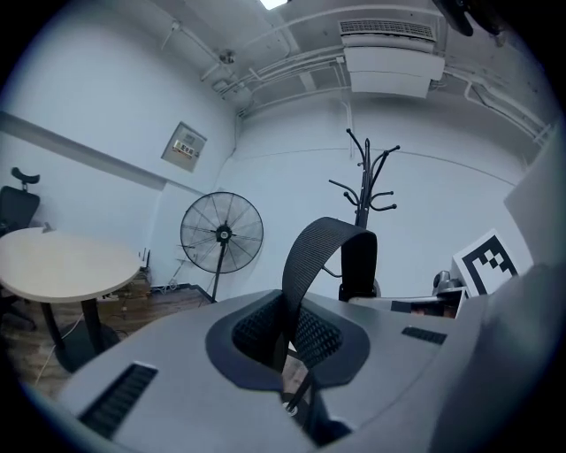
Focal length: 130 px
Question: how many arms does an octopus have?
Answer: an octopus has eight arms.

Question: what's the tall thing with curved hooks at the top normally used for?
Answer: hanging coats and hats

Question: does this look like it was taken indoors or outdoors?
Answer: it was taken indoors, in a room with pipes running along the ceiling.

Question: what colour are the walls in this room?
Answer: the walls are white.

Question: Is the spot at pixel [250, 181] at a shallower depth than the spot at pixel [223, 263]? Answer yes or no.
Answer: No.

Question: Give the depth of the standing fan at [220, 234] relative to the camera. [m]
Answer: About 1.26 metres.

